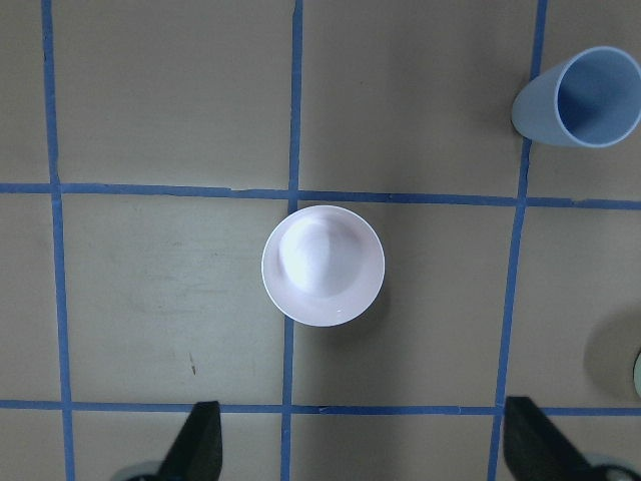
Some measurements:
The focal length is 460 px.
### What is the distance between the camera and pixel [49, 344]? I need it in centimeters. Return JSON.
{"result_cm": 49.7}

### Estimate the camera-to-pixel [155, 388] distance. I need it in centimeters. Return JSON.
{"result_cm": 51.0}

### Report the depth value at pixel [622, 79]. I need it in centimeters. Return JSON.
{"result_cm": 39.3}

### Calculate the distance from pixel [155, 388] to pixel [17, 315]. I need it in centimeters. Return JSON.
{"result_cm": 16.4}

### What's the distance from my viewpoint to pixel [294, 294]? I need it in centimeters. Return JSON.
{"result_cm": 48.7}

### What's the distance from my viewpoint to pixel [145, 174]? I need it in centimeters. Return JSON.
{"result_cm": 47.2}

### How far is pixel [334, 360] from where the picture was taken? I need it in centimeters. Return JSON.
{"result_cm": 51.2}

